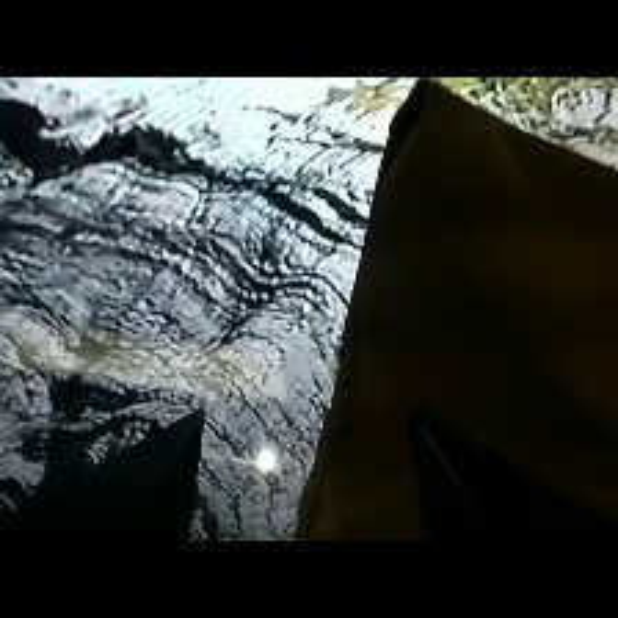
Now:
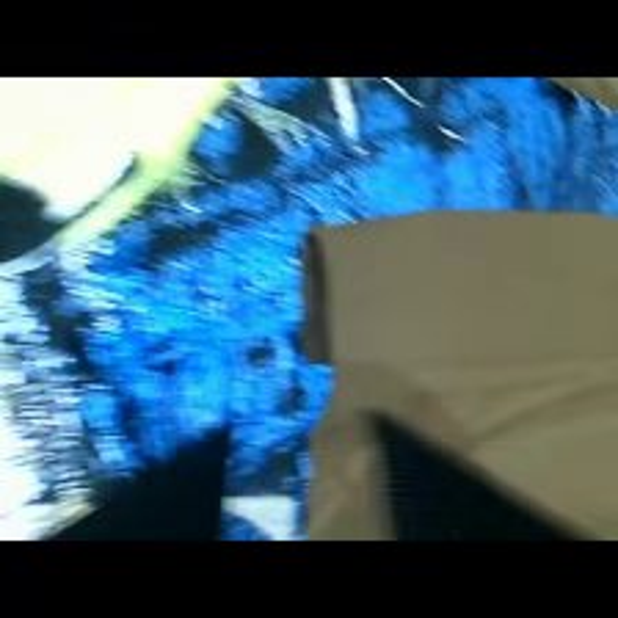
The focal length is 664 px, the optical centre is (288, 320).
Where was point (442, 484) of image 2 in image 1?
on the gripper
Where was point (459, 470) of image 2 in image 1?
on the gripper
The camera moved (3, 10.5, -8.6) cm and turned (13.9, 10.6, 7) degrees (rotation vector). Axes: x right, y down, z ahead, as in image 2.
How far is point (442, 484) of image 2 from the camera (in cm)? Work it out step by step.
Same point in image 1: it moves with the camera, so can't triangulate
Estimated depth ≈ 11.9 cm
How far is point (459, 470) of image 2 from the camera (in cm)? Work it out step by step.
Same point in image 1: it moves with the camera, so can't triangulate
Estimated depth ≈ 12.5 cm
